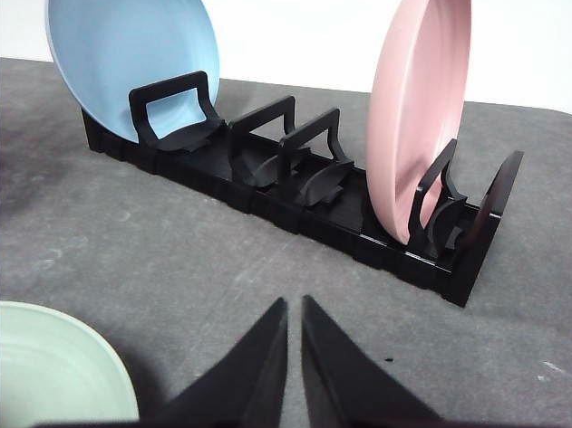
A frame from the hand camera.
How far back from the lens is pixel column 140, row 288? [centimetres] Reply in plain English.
Around 28.4 centimetres.

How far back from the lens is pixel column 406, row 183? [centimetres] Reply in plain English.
Around 35.3 centimetres.

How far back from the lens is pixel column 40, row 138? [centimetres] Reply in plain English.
Around 45.9 centimetres.

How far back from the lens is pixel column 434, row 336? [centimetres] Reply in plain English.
Around 26.7 centimetres.

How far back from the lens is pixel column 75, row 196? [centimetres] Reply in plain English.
Around 37.0 centimetres.

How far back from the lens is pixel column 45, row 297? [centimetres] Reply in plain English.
Around 27.2 centimetres.

